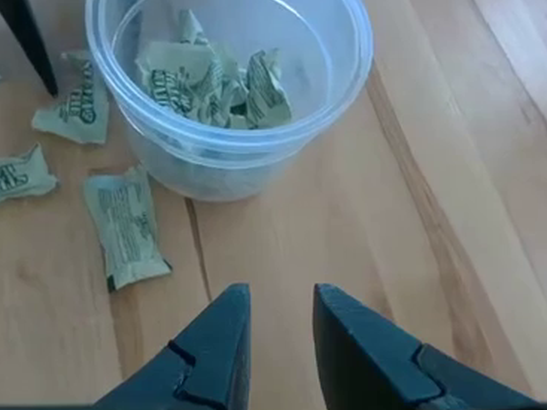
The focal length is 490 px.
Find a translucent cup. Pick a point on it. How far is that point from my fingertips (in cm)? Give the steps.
Where the fingertips would meet: pixel (293, 311), depth ≈ 10.9 cm
Translucent cup: pixel (267, 5), depth ≈ 22.1 cm
Ahead = object depth - fingertip depth = 22.1 - 10.9 = 11.2 cm
Right of the fingertips ≈ -0.1 cm
Down from the fingertips ≈ -12.0 cm
Straight-line distance = √(ahead² + right² + down²) = √(11.2² + (-0.1)² + (-12.0)²) = 16.4 cm
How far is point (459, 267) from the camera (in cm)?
25.4
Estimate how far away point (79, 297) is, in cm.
21.4
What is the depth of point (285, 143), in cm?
16.4
